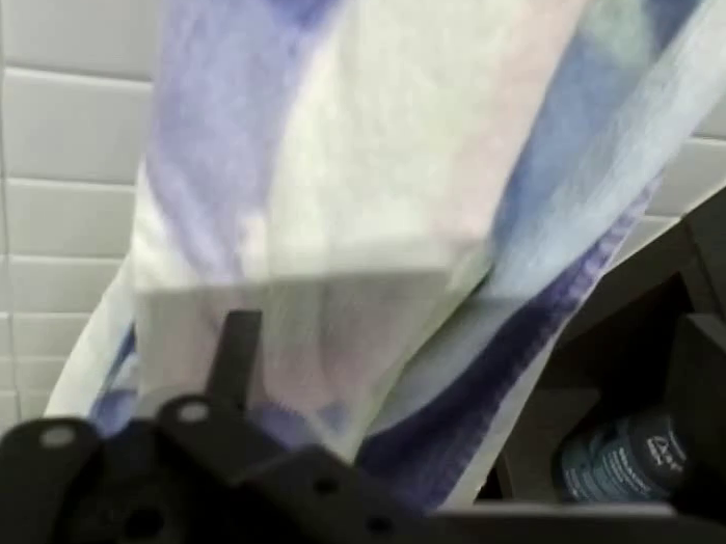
- Can you estimate how far the dark blue labelled bottle at pixel column 616, row 460 is from the surface at column 691, row 240 in cm? Roughly is fine.
- about 20cm
- Can you estimate how far the surface at column 26, row 10 is from the surface at column 587, row 483 in cm? Roughly is fine.
- about 54cm
- Can you estimate how far the surface at column 249, row 378 is from the surface at column 18, row 34 in cm? Roughly is fine.
- about 20cm
- Can you estimate how far the surface at column 100, row 490 is from the surface at column 410, row 528 in cm? Roughly is fine.
- about 5cm
